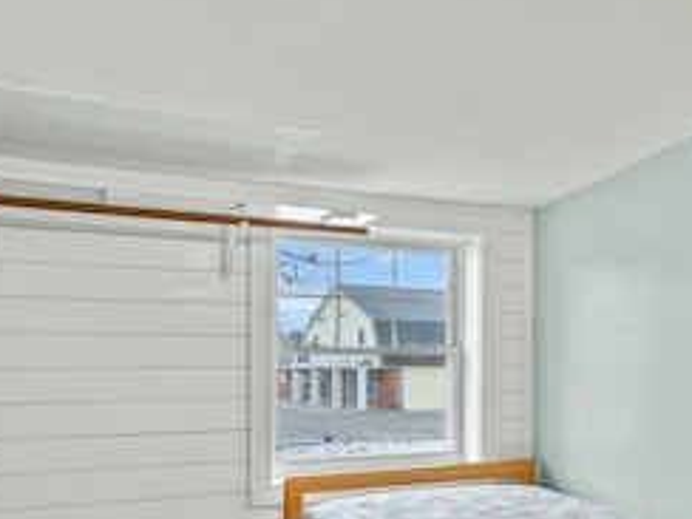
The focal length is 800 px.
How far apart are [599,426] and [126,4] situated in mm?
2348

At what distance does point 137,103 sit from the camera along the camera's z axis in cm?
281

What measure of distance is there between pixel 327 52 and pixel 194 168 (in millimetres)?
1336

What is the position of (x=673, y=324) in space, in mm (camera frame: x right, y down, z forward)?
(1227, 237, 2839)

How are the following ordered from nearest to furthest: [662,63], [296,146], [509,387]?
[662,63], [296,146], [509,387]

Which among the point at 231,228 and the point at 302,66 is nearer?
the point at 302,66

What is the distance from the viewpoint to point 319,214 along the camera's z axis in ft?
11.6

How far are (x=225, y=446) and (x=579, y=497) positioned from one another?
1.55 meters

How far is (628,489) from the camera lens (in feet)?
9.94

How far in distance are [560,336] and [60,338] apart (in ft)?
6.87

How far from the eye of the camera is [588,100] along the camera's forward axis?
2548 mm

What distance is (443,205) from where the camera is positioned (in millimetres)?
3897

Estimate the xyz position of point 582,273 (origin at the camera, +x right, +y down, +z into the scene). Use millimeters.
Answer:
(1076, 63, 3529)

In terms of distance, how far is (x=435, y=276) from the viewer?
4016 millimetres

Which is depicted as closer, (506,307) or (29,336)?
(29,336)

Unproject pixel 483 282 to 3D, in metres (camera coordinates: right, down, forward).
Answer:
(0.68, 0.12, 3.88)

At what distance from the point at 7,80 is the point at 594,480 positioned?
2565 mm

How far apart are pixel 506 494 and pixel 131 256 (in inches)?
71.3

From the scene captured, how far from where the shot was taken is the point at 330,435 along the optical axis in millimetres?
3759

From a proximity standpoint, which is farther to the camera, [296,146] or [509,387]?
[509,387]

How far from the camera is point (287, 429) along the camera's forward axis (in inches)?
145

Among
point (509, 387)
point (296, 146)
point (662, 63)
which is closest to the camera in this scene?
point (662, 63)

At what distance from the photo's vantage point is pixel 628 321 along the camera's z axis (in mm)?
3138
